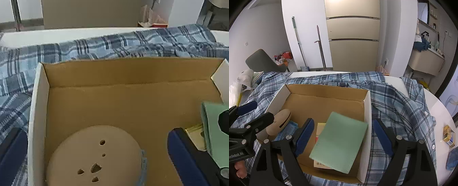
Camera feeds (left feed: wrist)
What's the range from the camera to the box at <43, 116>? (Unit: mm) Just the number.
198
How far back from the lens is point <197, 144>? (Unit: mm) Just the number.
191
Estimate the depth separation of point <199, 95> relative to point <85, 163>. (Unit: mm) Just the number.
106
